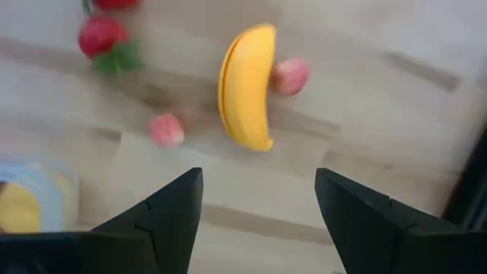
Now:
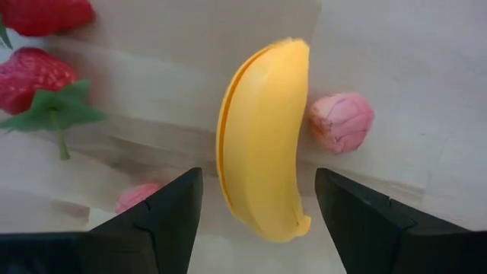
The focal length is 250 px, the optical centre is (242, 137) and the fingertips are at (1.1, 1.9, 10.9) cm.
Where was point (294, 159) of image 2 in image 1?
[264, 104]
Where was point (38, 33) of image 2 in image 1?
[106, 8]
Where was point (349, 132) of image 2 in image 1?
[295, 82]
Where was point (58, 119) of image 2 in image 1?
[117, 65]
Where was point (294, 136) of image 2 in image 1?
[264, 88]
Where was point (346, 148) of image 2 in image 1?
[293, 91]
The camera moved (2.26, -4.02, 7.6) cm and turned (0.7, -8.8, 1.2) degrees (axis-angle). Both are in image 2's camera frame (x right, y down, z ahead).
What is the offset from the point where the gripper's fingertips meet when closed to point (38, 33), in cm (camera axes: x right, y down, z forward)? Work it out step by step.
Match in image 1: (106, 8)
Lens distortion: small
Without the rotation = (106, 8) rotated by (-0.7, 8.8, -1.2) degrees = (151, 23)
Parallax in x = 151 - 38 = 113 px
Pixels from centre = 151 - 242 = -91 px
Depth = (focal length * move right - pixels from centre * move ahead) / parallax = (250 * 2.26 - (-91) * 7.6) / 113 = (565 - (-691.6)) / 113 = 1256.6 / 113 = 11.1 cm
Right of the camera: about -9.2 cm
Down from the camera: about -4.7 cm
Offset = (right, down, depth) - fingertips = (-9.2, -4.7, 11.1) - (1.1, 1.9, 10.9) = (-10.3, -6.6, 0.2) cm
Would closing now pinch that exact spot? no
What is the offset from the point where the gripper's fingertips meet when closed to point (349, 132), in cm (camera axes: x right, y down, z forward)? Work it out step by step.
Match in image 1: (295, 82)
Lens distortion: small
Without the rotation = (295, 82) rotated by (-0.7, 8.8, -1.2) degrees = (335, 81)
Parallax in y = 81 - 132 = -51 px
Pixels from centre = 81 - 137 = -56 px
Depth = (focal length * move down - pixels from centre * move ahead) / parallax = (250 * (-4.02) - (-56) * 7.6) / (-51) = (-1005 - (-425.6)) / (-51) = -579.4 / (-51) = 11.4 cm
Right of the camera = (x - centre x) * depth / focal length = (349 - 242) * 11.4 / 250 = 4.9 cm
Down from the camera = (y - centre y) * depth / focal length = (132 - 137) * 11.4 / 250 = -0.2 cm
Offset = (right, down, depth) - fingertips = (4.9, -0.2, 11.4) - (1.1, 1.9, 10.9) = (3.8, -2.1, 0.5) cm
Would closing now pinch that exact spot? maybe
